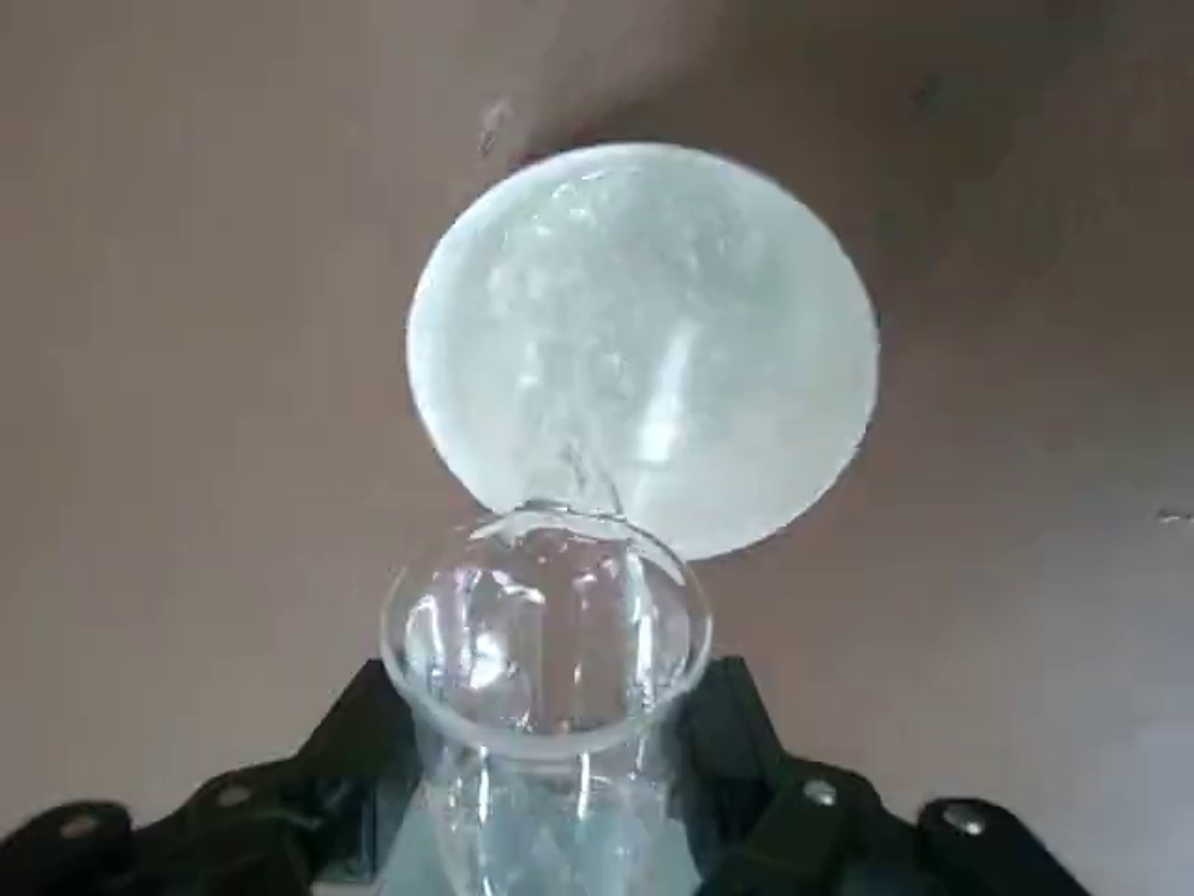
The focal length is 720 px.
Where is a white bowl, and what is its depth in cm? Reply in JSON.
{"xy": [637, 316], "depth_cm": 18.6}
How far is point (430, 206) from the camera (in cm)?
20.9
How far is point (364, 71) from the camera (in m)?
0.190
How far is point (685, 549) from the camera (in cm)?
21.2
